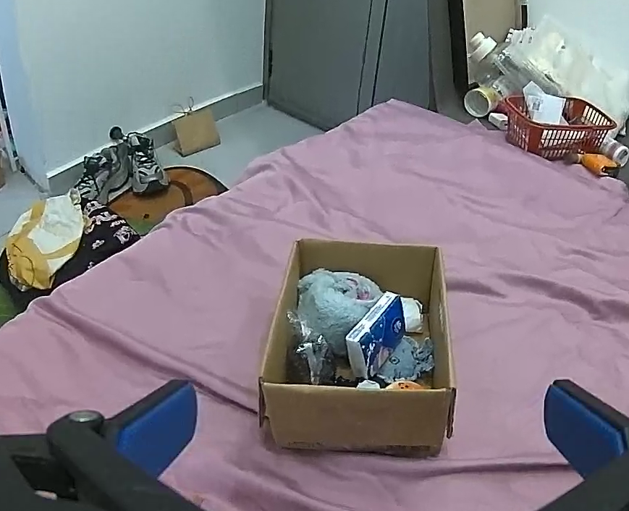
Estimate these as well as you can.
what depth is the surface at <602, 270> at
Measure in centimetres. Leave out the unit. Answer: 66.7
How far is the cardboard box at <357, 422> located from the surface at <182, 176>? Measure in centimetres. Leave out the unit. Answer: 132.5
